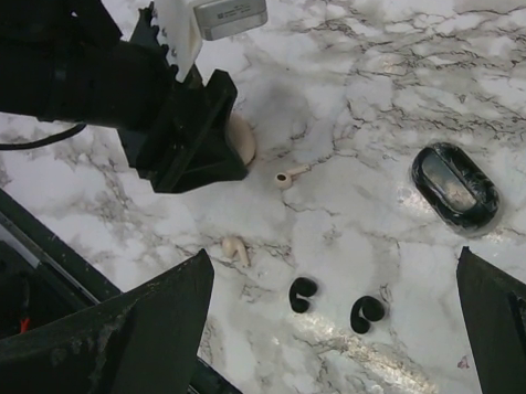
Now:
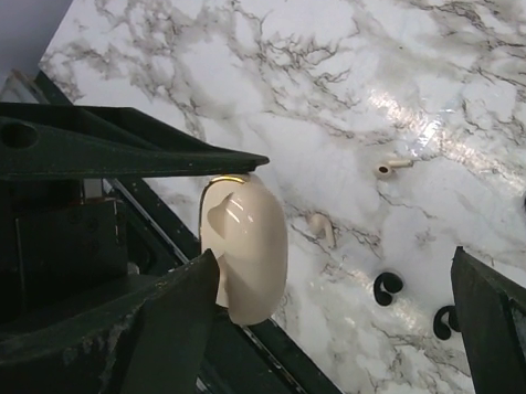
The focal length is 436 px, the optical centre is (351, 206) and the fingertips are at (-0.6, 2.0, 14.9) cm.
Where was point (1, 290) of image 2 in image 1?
out of view
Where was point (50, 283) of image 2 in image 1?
out of view
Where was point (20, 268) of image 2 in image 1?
out of view
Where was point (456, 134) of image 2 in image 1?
[346, 131]
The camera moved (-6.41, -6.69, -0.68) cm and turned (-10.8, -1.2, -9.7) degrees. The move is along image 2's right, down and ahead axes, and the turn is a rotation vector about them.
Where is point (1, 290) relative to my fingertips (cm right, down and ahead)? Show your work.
Same point in image 1: out of view, so can't triangulate
Estimated depth ≈ 16.4 cm
Right of the camera ≈ -13.4 cm
Down from the camera ≈ 3.2 cm
Offset = (right, down, depth) - fingertips = (-13.4, 3.2, 16.4) - (-0.6, 2.0, 14.9) = (-12.8, 1.2, 1.5) cm
Between the fingers? no
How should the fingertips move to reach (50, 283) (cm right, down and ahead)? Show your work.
Same point in image 1: out of view, so can't triangulate
Estimated depth ≈ 17.5 cm
Right of the camera ≈ -12.3 cm
Down from the camera ≈ 3.1 cm
Offset = (right, down, depth) - fingertips = (-12.3, 3.1, 17.5) - (-0.6, 2.0, 14.9) = (-11.7, 1.1, 2.6) cm
Between the fingers? no
